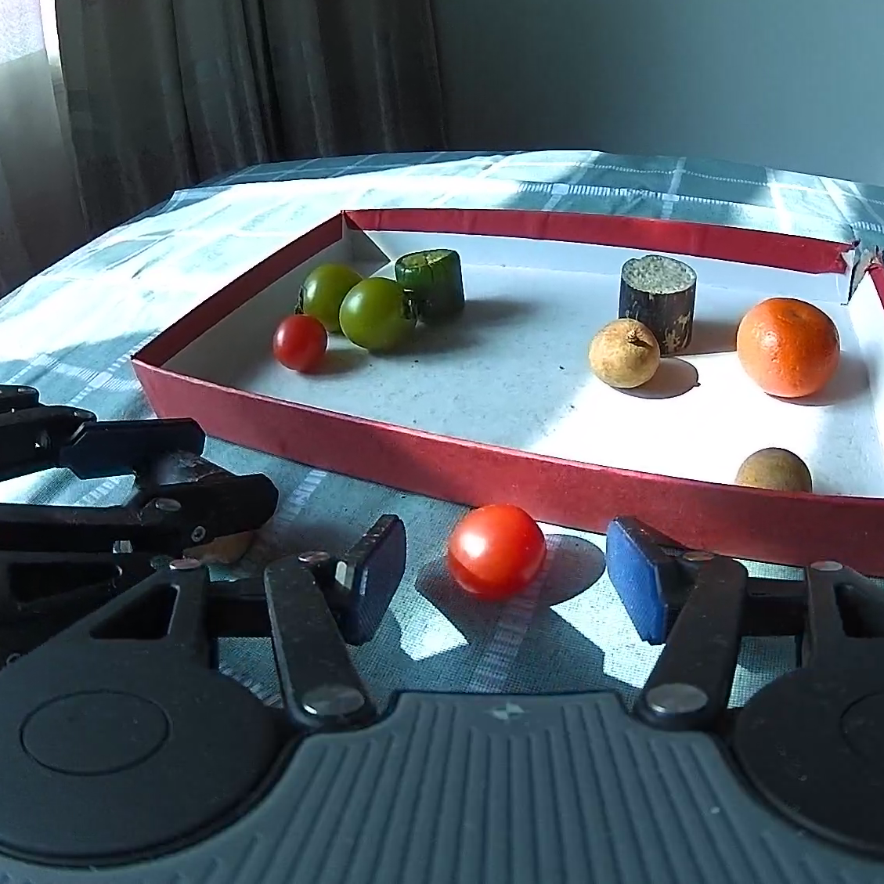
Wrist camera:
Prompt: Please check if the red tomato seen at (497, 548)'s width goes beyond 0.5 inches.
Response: Yes

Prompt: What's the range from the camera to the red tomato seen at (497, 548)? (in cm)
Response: Roughly 15.3 centimeters

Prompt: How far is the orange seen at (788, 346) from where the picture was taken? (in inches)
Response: Roughly 8.1 inches

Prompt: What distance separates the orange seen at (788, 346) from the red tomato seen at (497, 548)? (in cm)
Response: Roughly 13.6 centimeters

